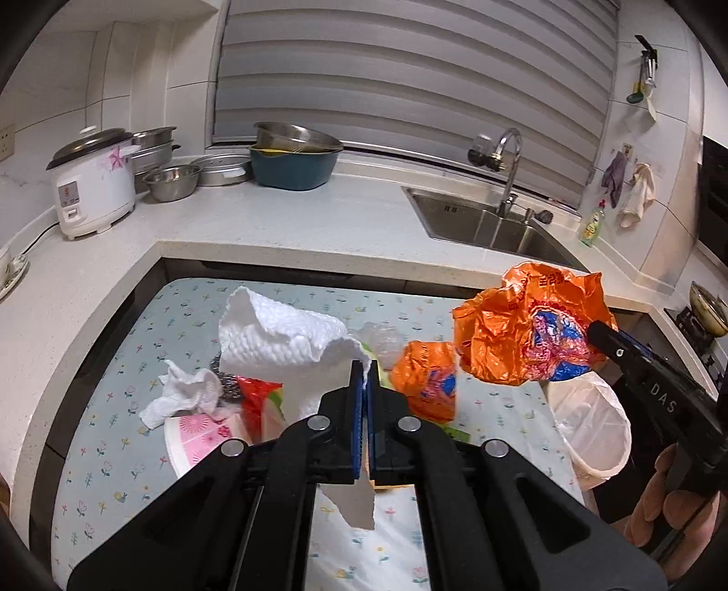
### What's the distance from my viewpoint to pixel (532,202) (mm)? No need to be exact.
In camera coordinates, pixel (532,202) has a depth of 1000 mm.

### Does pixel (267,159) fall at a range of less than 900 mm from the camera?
Yes

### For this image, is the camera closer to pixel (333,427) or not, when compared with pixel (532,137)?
Yes

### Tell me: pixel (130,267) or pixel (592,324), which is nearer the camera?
Between pixel (592,324) and pixel (130,267), the nearer to the camera turns out to be pixel (592,324).

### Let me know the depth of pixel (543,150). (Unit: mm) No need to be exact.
The z-distance from the camera to pixel (543,150) is 905 mm.

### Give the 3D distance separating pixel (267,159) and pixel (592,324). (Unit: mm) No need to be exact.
The Euclidean distance from pixel (267,159) to pixel (592,324) measures 756 mm.

